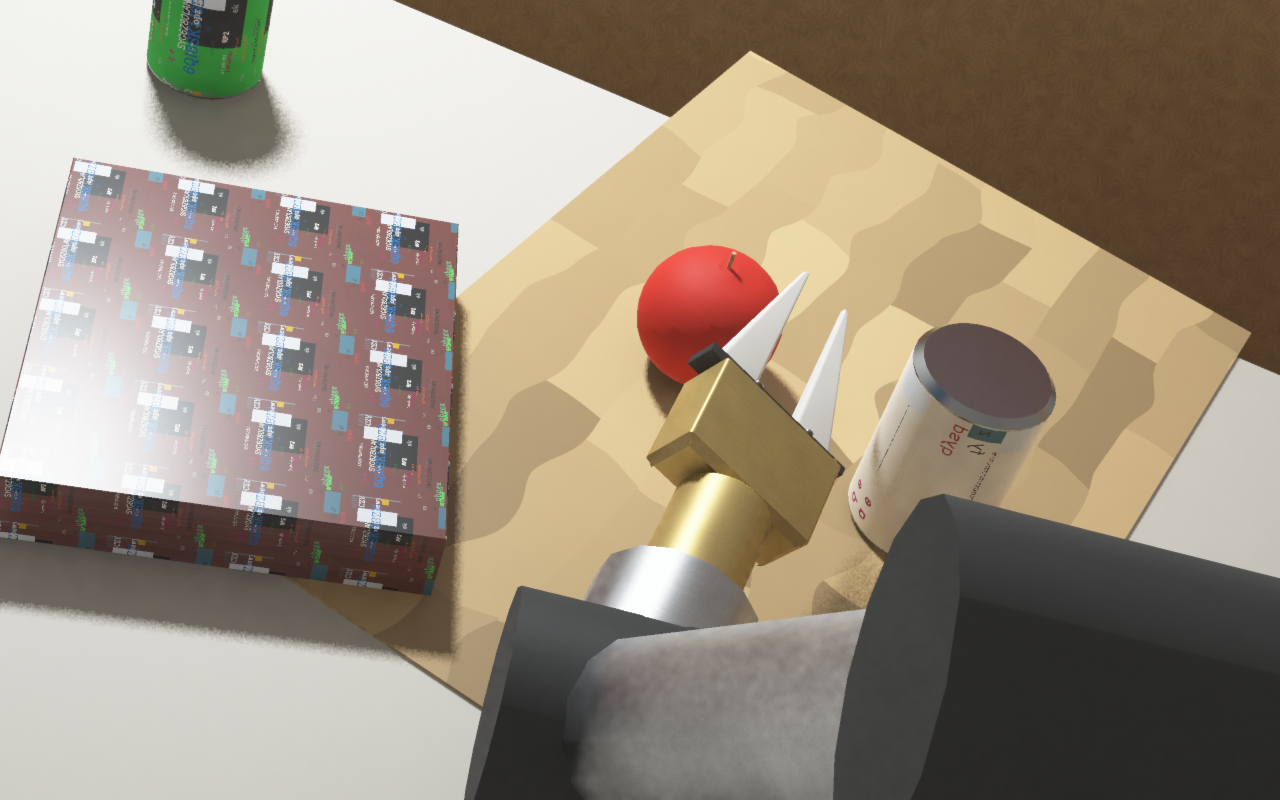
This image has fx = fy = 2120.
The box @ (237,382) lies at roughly 39 in from the camera.
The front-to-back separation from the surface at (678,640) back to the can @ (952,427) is 10 in.
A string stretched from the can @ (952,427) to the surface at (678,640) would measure 12 in.
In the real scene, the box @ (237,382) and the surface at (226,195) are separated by 5 in, point to point.
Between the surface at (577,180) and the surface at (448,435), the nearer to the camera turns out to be the surface at (448,435).
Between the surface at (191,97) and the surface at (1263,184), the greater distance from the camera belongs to the surface at (1263,184).
